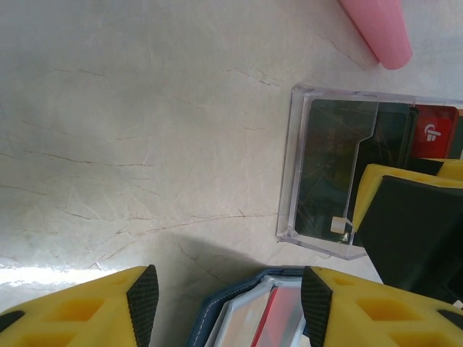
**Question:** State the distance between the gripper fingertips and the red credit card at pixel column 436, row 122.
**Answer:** 167 millimeters

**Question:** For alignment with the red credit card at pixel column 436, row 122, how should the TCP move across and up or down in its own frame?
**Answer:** 129 millimeters right and 25 millimeters up

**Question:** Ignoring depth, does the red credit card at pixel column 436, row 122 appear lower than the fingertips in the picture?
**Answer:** no

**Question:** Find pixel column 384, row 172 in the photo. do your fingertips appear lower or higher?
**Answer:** lower

